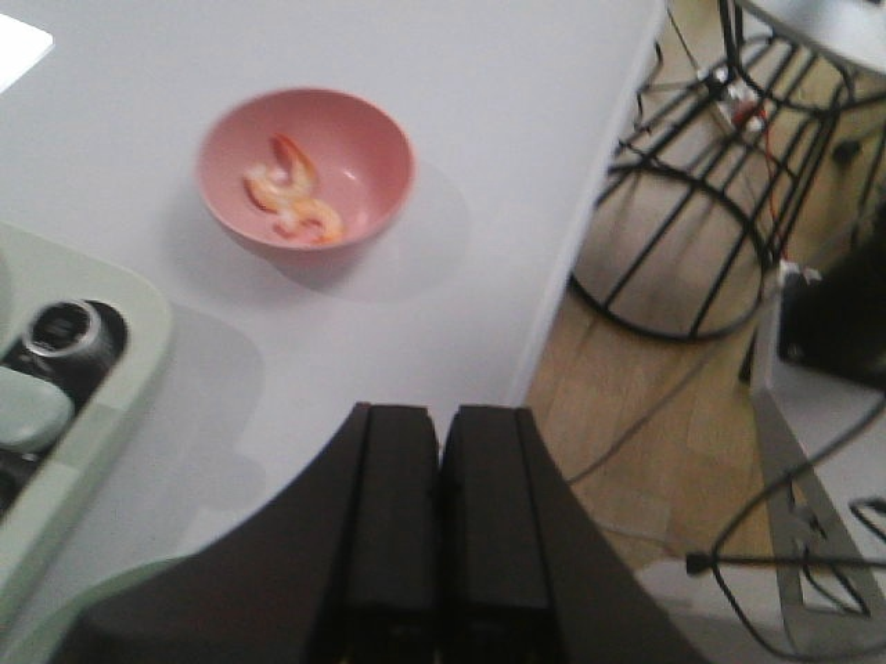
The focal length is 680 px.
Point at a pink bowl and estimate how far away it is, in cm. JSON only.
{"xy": [357, 148], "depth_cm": 46.6}
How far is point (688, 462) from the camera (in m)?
1.278
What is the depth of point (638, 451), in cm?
127.9
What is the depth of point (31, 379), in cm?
28.6
